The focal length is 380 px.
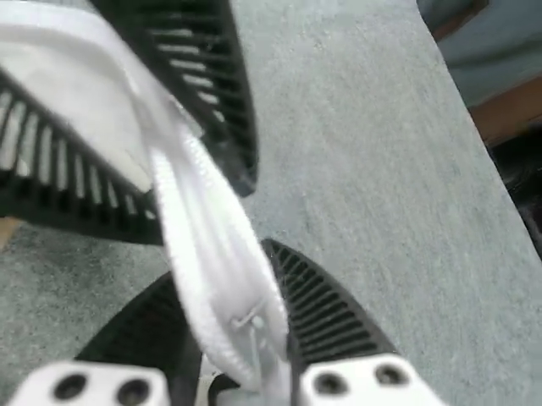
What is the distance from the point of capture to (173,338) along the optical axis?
0.086m

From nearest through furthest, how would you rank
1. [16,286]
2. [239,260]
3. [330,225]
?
[239,260] → [16,286] → [330,225]

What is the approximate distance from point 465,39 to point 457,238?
82.5 centimetres

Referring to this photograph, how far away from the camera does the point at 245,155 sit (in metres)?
0.095

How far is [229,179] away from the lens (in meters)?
0.095

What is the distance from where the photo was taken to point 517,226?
1.571 feet

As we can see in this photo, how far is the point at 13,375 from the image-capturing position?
0.243 metres

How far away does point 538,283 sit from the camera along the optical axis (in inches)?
18.34

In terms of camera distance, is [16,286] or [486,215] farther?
[486,215]

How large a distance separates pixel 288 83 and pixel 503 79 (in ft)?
2.761

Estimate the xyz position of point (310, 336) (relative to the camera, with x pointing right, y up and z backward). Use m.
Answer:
(0.010, -0.033, -0.091)

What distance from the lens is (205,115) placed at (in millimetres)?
88

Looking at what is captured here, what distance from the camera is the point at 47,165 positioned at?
0.246 feet

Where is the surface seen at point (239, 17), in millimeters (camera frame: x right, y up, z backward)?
(-28, 187, -397)

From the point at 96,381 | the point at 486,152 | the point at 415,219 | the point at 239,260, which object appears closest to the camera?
the point at 96,381

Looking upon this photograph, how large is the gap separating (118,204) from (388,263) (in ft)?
1.125

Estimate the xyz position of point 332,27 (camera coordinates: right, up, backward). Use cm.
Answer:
(7.6, 19.9, -44.8)

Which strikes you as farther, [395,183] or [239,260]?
[395,183]

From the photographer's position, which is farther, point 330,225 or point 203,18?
point 330,225

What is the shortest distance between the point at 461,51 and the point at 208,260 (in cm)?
117.4

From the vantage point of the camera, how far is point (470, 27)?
1.015 m

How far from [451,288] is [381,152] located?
162 mm

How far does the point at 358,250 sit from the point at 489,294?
0.573 ft
